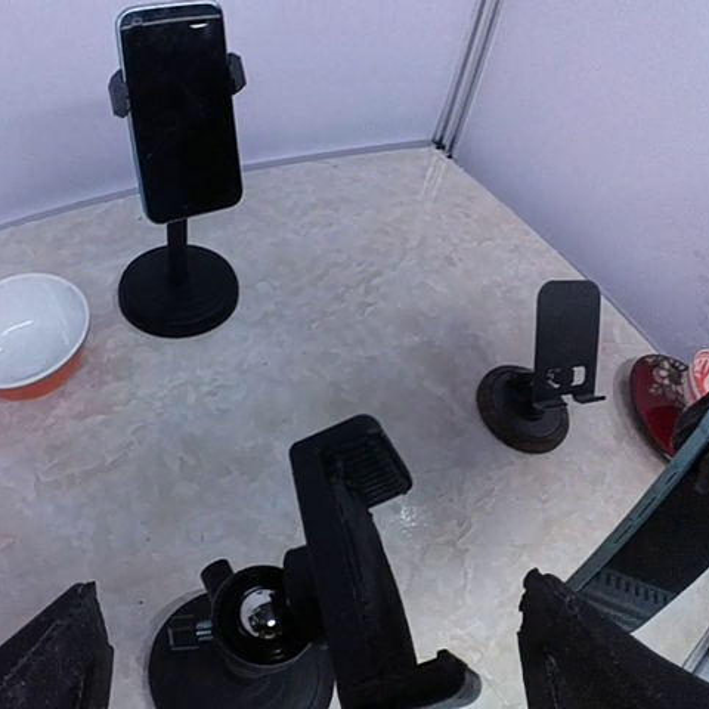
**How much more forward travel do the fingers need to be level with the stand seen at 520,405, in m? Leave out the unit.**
0.304

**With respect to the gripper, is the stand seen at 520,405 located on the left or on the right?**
right

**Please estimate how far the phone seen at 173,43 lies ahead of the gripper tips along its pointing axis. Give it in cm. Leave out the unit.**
27.2

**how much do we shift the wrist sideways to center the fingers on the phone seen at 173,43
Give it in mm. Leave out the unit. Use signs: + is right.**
-83

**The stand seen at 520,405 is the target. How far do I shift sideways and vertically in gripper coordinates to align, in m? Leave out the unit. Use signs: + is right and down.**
0.187, 0.142

